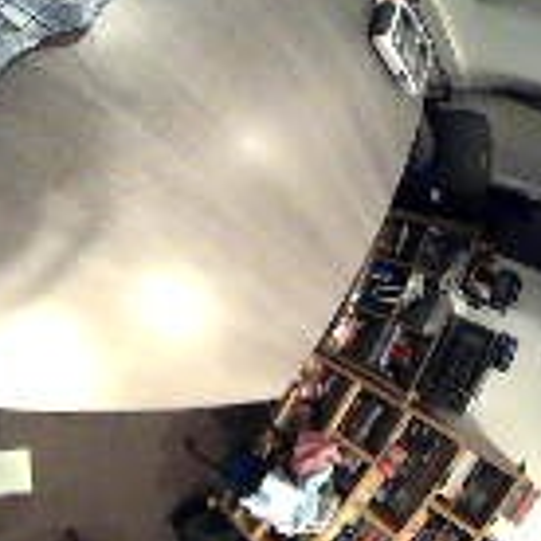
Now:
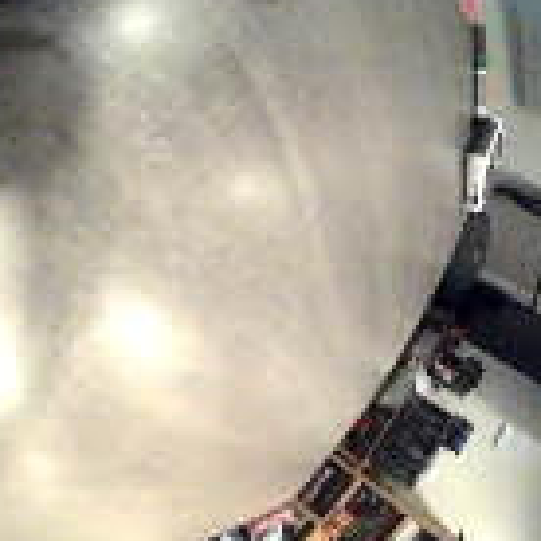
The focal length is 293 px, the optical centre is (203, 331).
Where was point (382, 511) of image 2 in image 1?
[436, 443]
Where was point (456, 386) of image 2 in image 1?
[495, 302]
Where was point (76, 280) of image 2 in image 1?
out of view
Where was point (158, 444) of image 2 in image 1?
[63, 268]
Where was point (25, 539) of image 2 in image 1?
out of view
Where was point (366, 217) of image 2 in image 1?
[194, 103]
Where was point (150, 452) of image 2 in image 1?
[59, 274]
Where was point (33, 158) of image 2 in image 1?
out of view
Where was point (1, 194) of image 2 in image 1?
out of view
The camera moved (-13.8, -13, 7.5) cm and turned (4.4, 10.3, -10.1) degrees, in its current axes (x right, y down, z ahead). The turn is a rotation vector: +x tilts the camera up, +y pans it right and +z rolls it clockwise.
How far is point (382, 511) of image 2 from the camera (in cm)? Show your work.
In image 1: (436, 443)
Lens distortion: too large to triangulate
Depth by eye ≈ 152.0 cm
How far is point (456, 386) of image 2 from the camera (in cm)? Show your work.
In image 1: (495, 302)
Lens distortion: too large to triangulate
Depth by eye ≈ 145.7 cm
